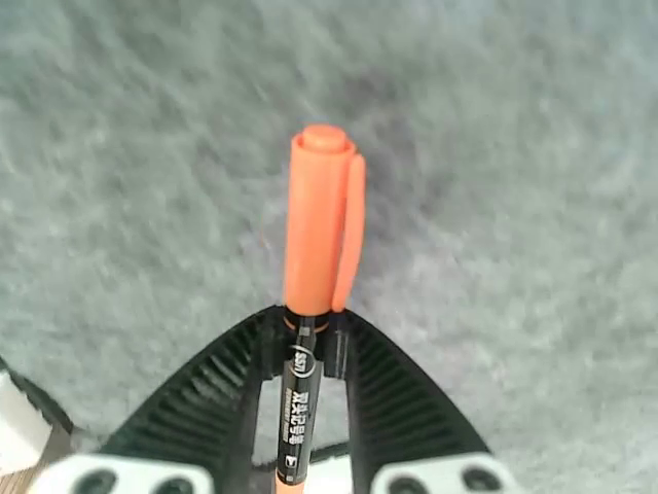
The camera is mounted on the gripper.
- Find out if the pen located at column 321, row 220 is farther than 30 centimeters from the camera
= no
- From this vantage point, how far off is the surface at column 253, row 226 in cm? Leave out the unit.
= 13.9
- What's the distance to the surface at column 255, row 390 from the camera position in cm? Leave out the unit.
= 10.2
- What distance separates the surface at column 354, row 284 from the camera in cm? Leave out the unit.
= 15.9
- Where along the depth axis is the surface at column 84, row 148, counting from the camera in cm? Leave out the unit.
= 11.9
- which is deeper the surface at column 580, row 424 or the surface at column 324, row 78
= surface at column 580, row 424
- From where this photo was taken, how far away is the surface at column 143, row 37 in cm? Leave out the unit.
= 10.1
